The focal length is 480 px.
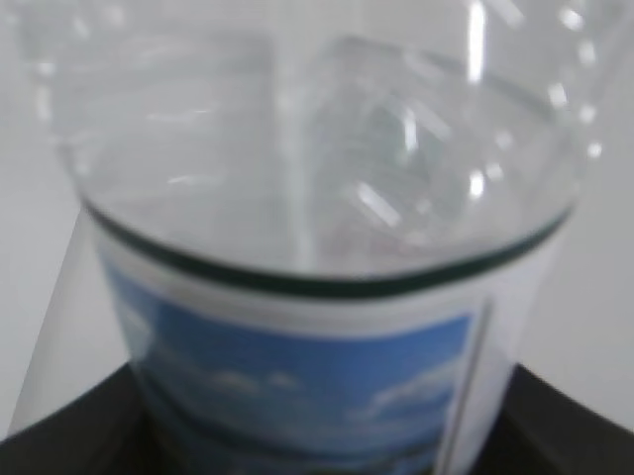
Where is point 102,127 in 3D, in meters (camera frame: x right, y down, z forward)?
(-0.123, -0.052, 0.279)

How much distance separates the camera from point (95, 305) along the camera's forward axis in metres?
0.43

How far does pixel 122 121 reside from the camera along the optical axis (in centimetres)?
27.9

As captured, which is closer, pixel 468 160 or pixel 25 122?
pixel 468 160

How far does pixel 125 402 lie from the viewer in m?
0.08

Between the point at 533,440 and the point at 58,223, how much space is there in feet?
1.59

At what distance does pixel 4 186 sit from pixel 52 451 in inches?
15.63

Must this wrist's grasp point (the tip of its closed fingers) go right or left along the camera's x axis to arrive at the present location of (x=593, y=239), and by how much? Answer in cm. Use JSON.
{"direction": "right", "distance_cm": 14.8}

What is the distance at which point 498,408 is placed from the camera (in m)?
0.07

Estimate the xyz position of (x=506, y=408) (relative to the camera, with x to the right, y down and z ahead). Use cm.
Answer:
(2.8, 2.9, 7.4)

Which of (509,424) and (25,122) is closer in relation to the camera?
(509,424)

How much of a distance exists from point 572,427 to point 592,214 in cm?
23.0

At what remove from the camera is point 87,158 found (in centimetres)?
28.0

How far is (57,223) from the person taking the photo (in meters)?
0.46

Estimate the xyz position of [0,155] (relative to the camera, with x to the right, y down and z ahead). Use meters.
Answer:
(-0.251, -0.050, 0.386)

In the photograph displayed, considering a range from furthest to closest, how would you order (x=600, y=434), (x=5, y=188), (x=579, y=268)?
(x=5, y=188), (x=579, y=268), (x=600, y=434)

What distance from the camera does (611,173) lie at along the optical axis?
0.27 m

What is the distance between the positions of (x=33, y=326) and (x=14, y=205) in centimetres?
10.8

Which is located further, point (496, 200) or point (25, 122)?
point (25, 122)

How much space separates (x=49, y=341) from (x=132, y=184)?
0.22m

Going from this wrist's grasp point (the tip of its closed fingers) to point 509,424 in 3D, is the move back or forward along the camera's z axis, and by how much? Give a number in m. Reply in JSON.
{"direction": "back", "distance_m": 0.051}

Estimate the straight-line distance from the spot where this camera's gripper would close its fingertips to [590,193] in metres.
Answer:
0.21

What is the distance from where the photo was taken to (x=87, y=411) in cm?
7.4

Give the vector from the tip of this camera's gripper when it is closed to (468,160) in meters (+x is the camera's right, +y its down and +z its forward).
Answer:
(0.084, -0.058, 0.149)

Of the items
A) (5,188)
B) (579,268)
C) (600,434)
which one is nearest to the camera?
(600,434)

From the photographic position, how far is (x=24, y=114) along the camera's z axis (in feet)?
1.35

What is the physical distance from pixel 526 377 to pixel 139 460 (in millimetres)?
63
